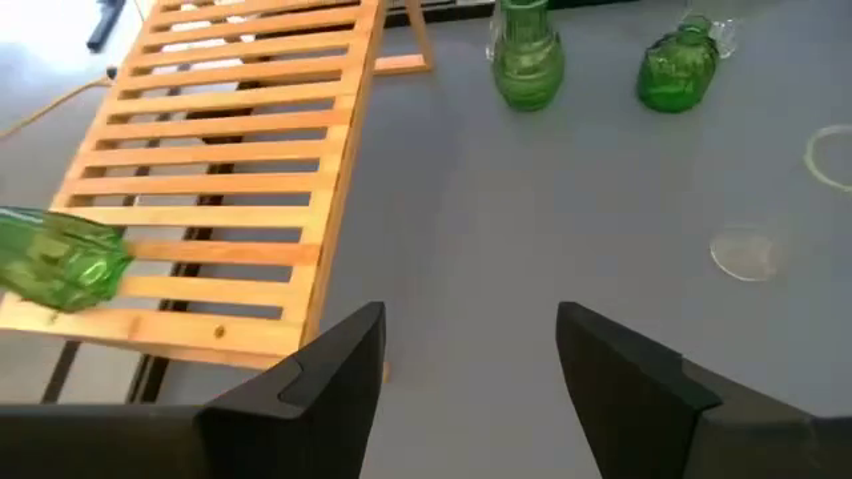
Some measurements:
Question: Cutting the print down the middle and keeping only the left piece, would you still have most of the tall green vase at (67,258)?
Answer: yes

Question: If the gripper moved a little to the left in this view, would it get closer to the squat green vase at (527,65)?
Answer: no

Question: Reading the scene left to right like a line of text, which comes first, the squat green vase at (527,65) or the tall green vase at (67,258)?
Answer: the tall green vase

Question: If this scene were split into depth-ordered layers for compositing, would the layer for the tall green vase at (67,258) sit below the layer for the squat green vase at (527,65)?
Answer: no

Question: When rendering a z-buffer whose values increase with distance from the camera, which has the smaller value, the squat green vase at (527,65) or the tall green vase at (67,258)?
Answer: the tall green vase

